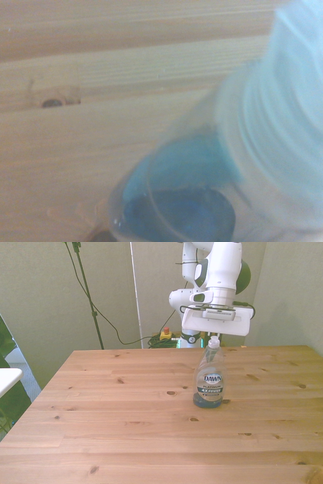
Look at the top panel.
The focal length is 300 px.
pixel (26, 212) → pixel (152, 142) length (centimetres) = 12.4
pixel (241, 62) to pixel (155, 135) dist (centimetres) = 13.1
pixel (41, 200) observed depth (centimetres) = 26.5
